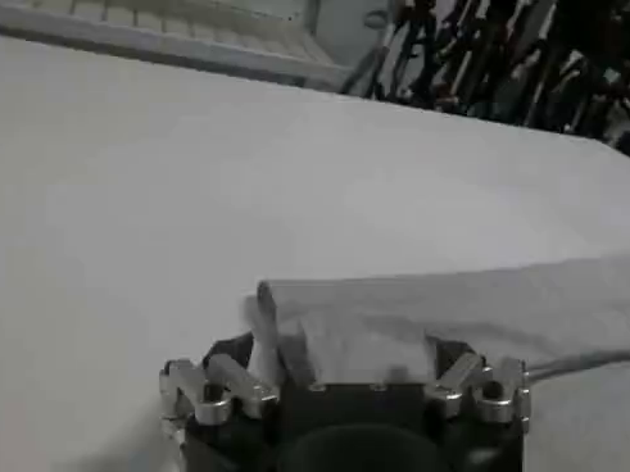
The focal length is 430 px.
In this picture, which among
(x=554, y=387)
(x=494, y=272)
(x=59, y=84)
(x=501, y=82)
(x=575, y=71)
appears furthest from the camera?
(x=501, y=82)

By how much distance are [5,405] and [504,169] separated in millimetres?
611

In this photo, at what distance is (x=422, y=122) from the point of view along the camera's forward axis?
677 mm

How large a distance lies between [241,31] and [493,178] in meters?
0.787

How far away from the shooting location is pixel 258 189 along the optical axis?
0.392 meters

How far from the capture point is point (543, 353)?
310 millimetres

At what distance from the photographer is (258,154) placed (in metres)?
0.444

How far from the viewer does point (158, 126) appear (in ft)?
1.433

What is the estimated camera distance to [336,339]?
0.267m

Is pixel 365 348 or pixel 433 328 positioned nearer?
pixel 365 348

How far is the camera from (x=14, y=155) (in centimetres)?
33.4

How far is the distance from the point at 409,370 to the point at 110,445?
6.65 inches

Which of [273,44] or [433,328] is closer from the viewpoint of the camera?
[433,328]

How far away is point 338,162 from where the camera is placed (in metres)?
0.480

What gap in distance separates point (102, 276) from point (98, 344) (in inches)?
2.07

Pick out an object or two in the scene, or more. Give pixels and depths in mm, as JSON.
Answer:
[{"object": "shirt", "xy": [480, 308], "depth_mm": 334}]

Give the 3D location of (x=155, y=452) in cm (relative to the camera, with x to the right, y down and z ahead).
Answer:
(-7.3, 9.9, 19.2)

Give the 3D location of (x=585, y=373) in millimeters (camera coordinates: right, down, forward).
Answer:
(199, 102, 308)
